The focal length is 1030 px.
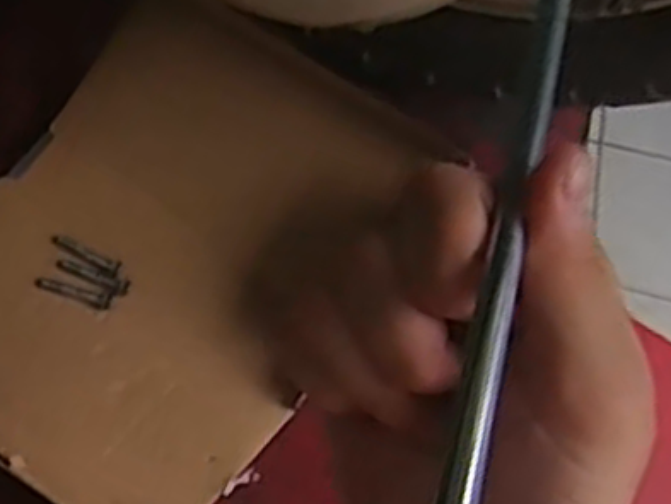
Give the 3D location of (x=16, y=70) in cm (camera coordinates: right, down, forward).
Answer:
(-19.1, -11.0, 60.1)

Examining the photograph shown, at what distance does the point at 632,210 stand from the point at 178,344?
0.833m

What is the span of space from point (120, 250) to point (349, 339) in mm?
316

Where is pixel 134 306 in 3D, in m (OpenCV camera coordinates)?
(-0.107, 0.029, 0.538)

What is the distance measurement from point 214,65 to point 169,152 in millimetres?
52

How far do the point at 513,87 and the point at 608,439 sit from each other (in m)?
0.374

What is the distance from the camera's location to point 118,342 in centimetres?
52.7

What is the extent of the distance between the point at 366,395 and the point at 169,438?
0.856 feet

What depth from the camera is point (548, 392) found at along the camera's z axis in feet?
0.782

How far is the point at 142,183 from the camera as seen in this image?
1.836 feet

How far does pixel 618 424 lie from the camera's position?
0.239 metres

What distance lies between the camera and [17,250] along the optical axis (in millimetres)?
543

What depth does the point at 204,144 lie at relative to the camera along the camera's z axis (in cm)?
56.0

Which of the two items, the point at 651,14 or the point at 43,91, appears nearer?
the point at 651,14

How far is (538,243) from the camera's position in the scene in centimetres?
24.2

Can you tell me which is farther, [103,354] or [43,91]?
[43,91]

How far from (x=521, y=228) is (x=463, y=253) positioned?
14 mm

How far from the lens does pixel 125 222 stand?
0.555 metres

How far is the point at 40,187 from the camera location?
0.560m

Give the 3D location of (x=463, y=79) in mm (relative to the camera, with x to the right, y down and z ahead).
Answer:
(62, -91, 587)
